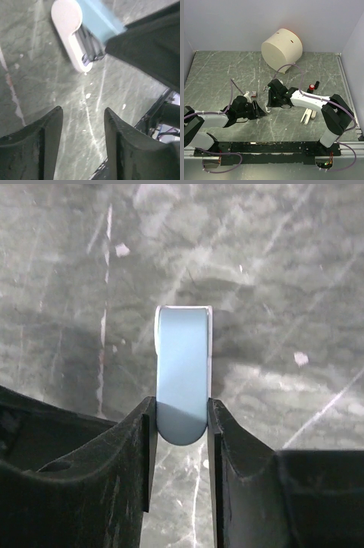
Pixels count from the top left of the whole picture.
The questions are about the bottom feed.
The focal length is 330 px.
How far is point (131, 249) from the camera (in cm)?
17.9
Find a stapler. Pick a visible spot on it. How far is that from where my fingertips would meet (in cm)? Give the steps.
Where the fingertips would meet: at (184, 406), depth ≈ 14.9 cm
Stapler: at (181, 362), depth ≈ 13.7 cm
Forward = object depth - fingertip depth = 13.7 - 14.9 = -1.2 cm
Right of the fingertips ≈ -0.1 cm
Down from the fingertips ≈ -1.9 cm
Straight-line distance = √(forward² + right² + down²) = √((-1.2)² + (-0.1)² + (-1.9)²) = 2.2 cm
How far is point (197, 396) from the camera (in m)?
0.138
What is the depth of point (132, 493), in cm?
8.7
